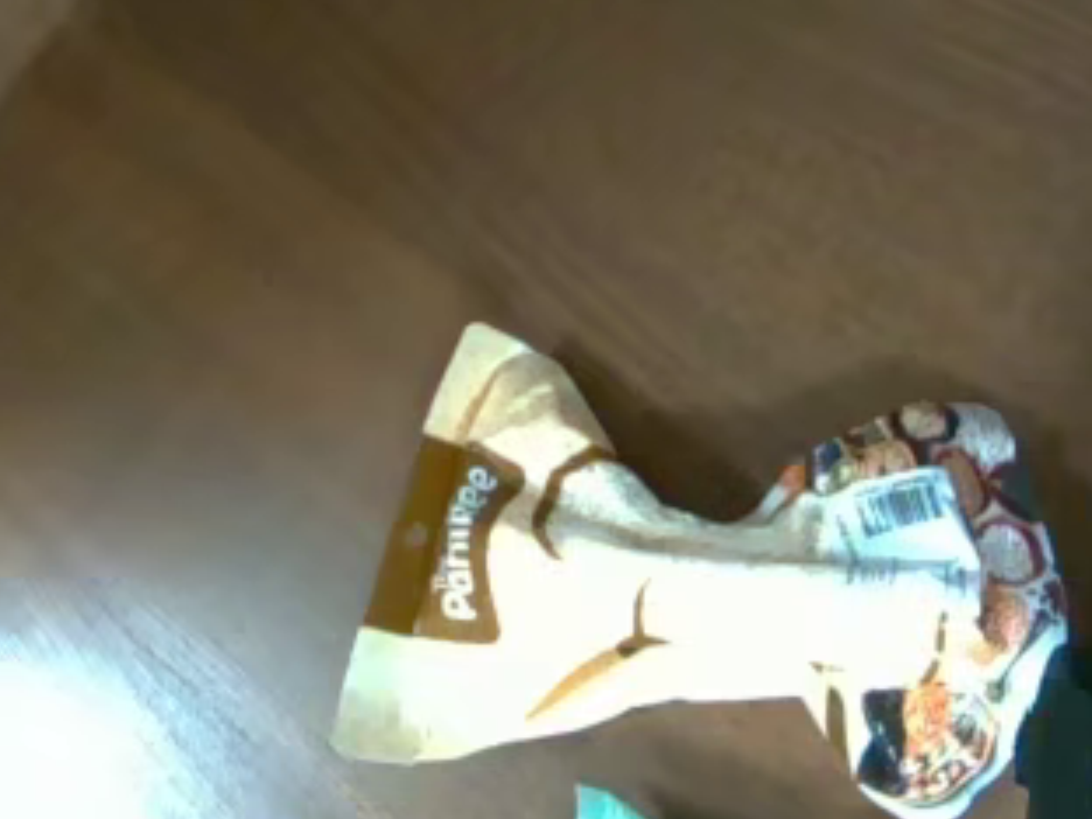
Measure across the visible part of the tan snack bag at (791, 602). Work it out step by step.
True span ~ 20.8 cm
Edge pixels: (390, 537), (1053, 645)
Apparent span = sqrt((1053 - 390)**2 + (645 - 537)**2) = 672 px
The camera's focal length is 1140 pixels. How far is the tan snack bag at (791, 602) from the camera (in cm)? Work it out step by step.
Depth = focal length * true span / apparent span = 1140 * 20.8 / 672 = 35.3 cm
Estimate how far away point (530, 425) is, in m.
0.39
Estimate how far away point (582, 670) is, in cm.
37.3
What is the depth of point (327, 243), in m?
0.48
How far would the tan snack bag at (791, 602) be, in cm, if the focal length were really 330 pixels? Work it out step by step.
Depth = focal length * true span / apparent span = 330 * 20.8 / 672 = 10.2 cm
